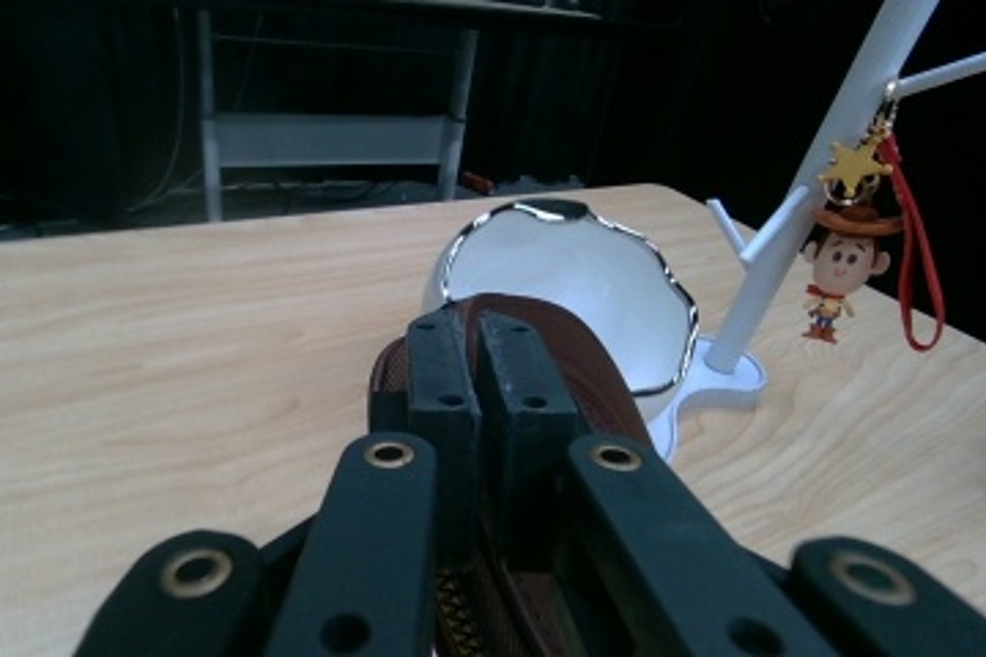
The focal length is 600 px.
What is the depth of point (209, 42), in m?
1.47
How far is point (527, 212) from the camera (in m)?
0.30
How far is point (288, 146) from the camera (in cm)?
175.3
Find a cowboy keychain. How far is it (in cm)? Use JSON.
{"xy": [839, 258], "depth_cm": 30.8}
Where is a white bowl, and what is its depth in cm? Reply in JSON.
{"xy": [573, 269], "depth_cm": 33.4}
